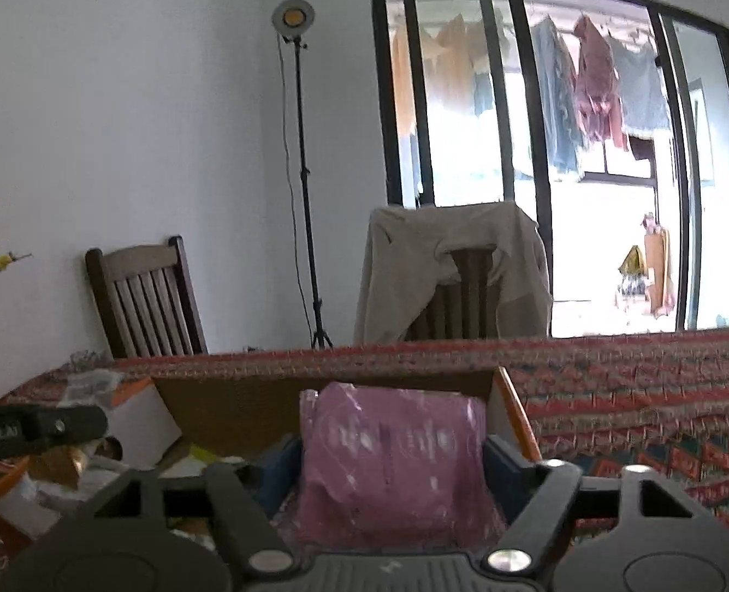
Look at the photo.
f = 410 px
dist the spot at pixel (410,200) to the spot at pixel (141,482) (metres)?
Answer:
1.99 m.
dist the spot at pixel (662,284) to the spot at pixel (625,147) (metres)?
Answer:
1.33 m.
dist the spot at pixel (450,51) to the spot at pixel (94,229) (metres)?
Answer:
1.99 m.
Identify the one closer to the camera: the spot at pixel (141,482) or the spot at pixel (312,320).
Answer:
The spot at pixel (141,482).
For my depth test, please say which of the spot at pixel (625,147) and the spot at pixel (450,51) is the farther object.
Answer:
The spot at pixel (625,147).
What's the distance from my viewpoint to the spot at pixel (410,200) (metres)?
Answer:
1.98 m.
